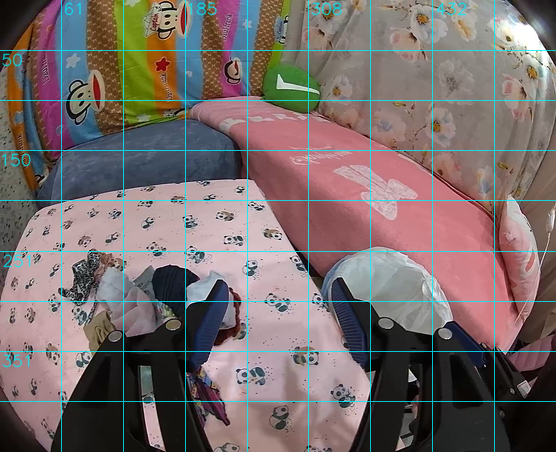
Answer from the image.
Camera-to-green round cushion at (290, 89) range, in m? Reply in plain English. 1.049 m.
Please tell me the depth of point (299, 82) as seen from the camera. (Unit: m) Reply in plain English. It's about 1.050 m away.
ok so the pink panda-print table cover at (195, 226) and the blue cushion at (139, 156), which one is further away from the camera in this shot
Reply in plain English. It's the blue cushion.
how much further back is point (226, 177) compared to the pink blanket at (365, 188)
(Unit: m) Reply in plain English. It's 0.291 m deeper.
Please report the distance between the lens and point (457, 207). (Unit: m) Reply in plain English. Somewhere near 0.599 m.
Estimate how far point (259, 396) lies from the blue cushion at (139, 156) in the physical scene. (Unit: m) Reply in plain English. About 0.706 m.
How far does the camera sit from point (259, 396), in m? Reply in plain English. It's roughly 0.192 m from the lens.
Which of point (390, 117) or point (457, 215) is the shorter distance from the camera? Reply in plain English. Point (457, 215), it seems.
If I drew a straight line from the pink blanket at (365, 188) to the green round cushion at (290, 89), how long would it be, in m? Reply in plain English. I get 0.879 m.
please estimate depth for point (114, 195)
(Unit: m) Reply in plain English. Roughly 0.393 m.
